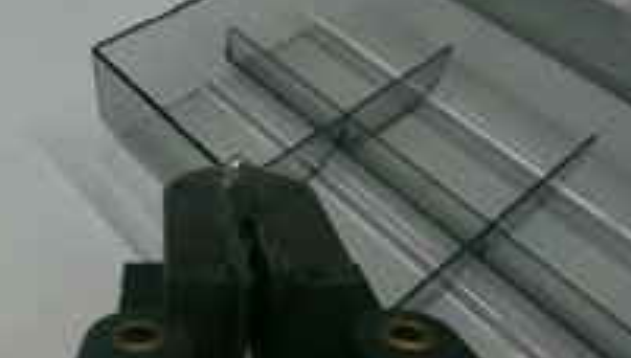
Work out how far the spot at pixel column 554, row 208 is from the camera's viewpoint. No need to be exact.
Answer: Close to 26 cm.
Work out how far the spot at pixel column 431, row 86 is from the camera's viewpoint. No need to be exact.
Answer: Close to 28 cm.
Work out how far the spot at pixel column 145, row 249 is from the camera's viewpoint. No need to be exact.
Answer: Close to 22 cm.
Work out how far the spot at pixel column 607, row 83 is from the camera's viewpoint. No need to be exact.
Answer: Close to 25 cm.
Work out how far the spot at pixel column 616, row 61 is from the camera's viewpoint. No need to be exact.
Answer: Close to 32 cm.
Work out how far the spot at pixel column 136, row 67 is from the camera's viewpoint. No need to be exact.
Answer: Close to 23 cm.
